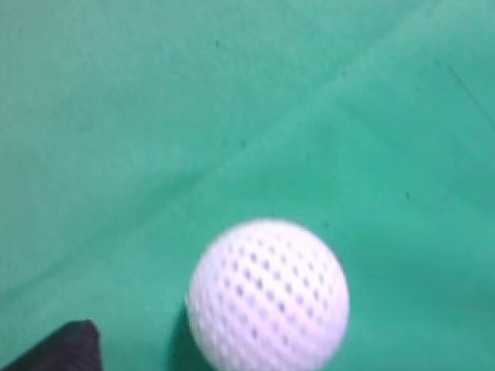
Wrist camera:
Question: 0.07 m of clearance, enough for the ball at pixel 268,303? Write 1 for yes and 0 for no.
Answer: 1

